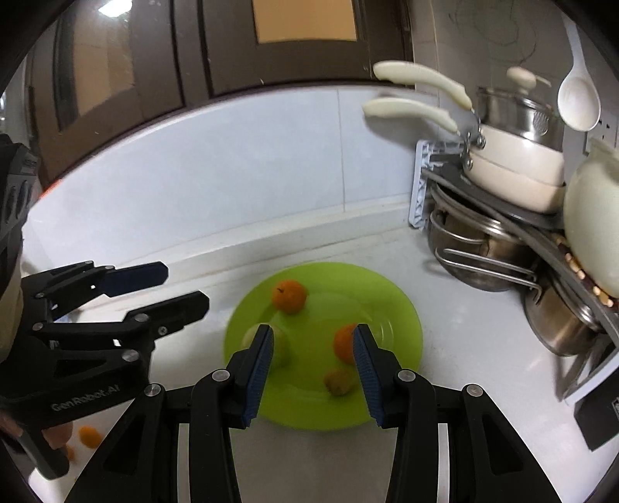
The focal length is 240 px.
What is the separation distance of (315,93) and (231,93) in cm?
13.0

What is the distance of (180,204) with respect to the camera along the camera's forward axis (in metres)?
0.301

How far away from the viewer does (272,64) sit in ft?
0.857

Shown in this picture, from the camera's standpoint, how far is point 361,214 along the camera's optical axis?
383 mm

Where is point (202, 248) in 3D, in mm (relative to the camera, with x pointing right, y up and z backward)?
(-173, 27, -346)

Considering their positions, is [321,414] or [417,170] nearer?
[321,414]

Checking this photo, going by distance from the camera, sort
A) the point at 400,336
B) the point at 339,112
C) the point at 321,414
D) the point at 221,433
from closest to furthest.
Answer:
the point at 221,433 < the point at 321,414 < the point at 400,336 < the point at 339,112

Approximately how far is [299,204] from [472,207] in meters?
0.250

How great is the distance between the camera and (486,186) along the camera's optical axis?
0.232 m

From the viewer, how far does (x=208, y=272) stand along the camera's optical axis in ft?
1.204

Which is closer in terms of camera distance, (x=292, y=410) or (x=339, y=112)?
(x=292, y=410)

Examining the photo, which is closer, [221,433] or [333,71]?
[221,433]

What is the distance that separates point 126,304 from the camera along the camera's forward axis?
0.329 meters

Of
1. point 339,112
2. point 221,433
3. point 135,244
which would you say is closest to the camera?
point 221,433

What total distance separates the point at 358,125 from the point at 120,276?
339 millimetres

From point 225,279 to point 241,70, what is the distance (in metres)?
0.332

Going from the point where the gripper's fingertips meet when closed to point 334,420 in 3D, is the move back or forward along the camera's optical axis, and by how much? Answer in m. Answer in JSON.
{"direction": "forward", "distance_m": 0.050}

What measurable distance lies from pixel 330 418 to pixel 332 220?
28.5 cm

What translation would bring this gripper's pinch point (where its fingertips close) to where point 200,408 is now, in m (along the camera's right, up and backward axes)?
(-0.035, -0.006, 0.072)

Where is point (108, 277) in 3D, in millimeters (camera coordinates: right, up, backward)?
(-138, -7, -117)

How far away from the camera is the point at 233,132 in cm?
26.5

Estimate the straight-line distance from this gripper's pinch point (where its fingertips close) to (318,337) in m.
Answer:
0.142

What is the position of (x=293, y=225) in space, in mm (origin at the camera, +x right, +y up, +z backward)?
(-31, 64, -368)

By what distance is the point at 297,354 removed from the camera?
249mm

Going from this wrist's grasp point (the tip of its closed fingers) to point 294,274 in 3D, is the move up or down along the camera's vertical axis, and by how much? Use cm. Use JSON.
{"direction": "up", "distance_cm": 2.6}

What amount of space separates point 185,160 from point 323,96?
0.205 metres

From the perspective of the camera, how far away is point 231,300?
324 mm
